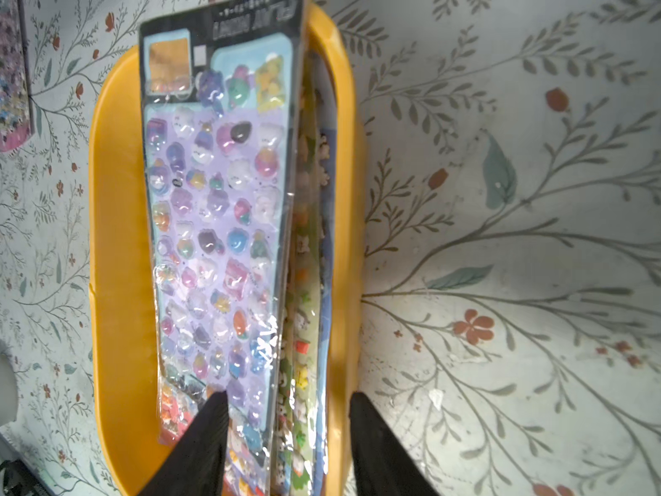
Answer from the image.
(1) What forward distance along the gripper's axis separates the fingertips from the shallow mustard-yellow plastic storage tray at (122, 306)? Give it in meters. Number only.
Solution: 0.09
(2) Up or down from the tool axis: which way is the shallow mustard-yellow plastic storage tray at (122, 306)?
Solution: down
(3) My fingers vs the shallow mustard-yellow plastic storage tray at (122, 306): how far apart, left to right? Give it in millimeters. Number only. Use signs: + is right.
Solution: -112
